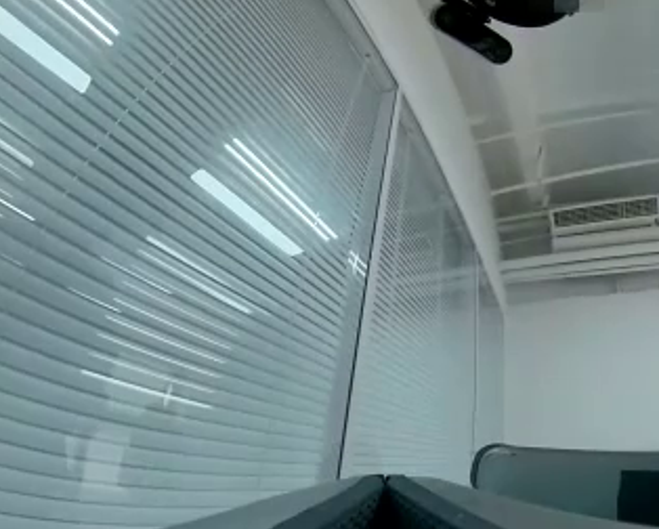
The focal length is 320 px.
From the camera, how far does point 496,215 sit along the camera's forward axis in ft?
9.04

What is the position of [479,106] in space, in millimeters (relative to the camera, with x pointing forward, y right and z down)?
(2167, 1078, -1241)

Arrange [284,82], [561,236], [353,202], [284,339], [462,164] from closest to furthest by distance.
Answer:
[284,339]
[284,82]
[353,202]
[462,164]
[561,236]

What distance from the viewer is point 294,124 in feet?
1.98

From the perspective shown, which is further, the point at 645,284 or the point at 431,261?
the point at 645,284

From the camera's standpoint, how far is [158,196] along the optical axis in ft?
1.22

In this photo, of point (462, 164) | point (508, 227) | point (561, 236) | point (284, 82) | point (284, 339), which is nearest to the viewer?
point (284, 339)

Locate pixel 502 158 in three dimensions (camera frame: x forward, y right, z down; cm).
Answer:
(239.5, 140.0, -93.6)

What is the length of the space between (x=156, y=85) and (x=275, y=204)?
0.805 ft

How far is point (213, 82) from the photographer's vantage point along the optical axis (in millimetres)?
460

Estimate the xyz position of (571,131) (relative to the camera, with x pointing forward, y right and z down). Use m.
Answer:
(1.939, 1.753, -1.091)

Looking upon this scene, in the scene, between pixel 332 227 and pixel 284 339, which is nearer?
pixel 284 339

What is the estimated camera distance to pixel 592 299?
2.26 metres

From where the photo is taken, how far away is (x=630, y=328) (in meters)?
1.94

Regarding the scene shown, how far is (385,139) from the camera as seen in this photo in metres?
0.94

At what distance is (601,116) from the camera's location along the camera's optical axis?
174.1 centimetres

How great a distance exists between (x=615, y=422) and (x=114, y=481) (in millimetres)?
2907

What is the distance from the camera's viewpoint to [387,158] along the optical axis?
0.91 m

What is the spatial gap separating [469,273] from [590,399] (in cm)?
164.8

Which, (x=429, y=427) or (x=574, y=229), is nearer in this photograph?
(x=429, y=427)

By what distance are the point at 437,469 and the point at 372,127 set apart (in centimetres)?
108.7

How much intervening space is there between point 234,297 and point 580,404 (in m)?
2.70

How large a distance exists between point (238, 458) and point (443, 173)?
1.40 meters
